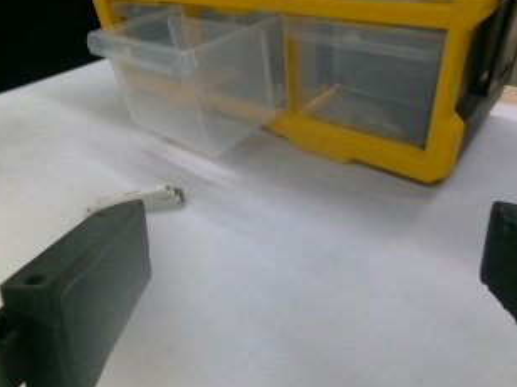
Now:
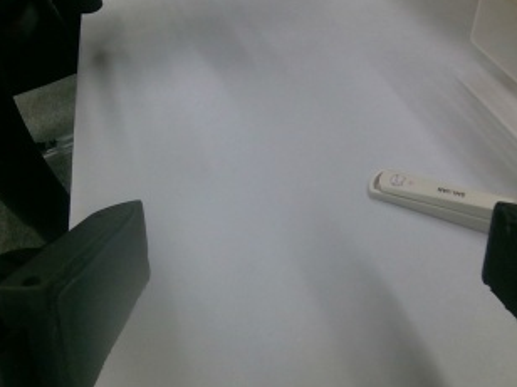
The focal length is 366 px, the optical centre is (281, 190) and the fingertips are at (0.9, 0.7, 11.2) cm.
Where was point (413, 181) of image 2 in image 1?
[109, 197]
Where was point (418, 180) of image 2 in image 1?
[112, 195]
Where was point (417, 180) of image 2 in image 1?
[111, 195]
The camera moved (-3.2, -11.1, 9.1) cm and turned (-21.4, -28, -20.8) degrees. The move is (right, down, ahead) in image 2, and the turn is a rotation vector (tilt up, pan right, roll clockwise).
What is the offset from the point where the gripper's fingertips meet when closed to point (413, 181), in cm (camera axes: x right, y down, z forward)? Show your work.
Match in image 1: (109, 197)
Lens distortion: small
With the camera's turn undone = (109, 197) rotated by (21.4, 28, 20.8) degrees = (325, 31)
Disparity in y = 31 - 181 = -150 px
Pixels from centre = 31 - 190 = -159 px
Depth = (focal length * move down - pixels from centre * move ahead) / disparity = (366 * (-11.1) - (-159) * 9.1) / (-150) = (-4062.6 - (-1446.9)) / (-150) = -2615.7 / (-150) = 17.4 cm
Right of the camera = (x - centre x) * depth / focal length = (413 - 281) * 17.4 / 366 = 6.3 cm
Down from the camera = (y - centre y) * depth / focal length = (181 - 190) * 17.4 / 366 = -0.4 cm
Offset = (right, down, depth) - fingertips = (6.3, -0.4, 17.4) - (0.9, 0.7, 11.2) = (5.4, -1.1, 6.2) cm
Between the fingers? no
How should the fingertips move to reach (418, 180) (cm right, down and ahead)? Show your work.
Match in image 1: (112, 195)
Lens distortion: small
With the camera's turn undone = (112, 195) rotated by (21.4, 28, 20.8) degrees = (329, 29)
Disparity in y = 29 - 180 = -151 px
Pixels from centre = 29 - 190 = -161 px
Depth = (focal length * move down - pixels from centre * move ahead) / disparity = (366 * (-11.1) - (-161) * 9.1) / (-151) = (-4062.6 - (-1465.1)) / (-151) = -2597.5 / (-151) = 17.2 cm
Right of the camera = (x - centre x) * depth / focal length = (418 - 281) * 17.2 / 366 = 6.4 cm
Down from the camera = (y - centre y) * depth / focal length = (180 - 190) * 17.2 / 366 = -0.5 cm
Offset = (right, down, depth) - fingertips = (6.4, -0.5, 17.2) - (0.9, 0.7, 11.2) = (5.5, -1.2, 6.0) cm
Between the fingers? no
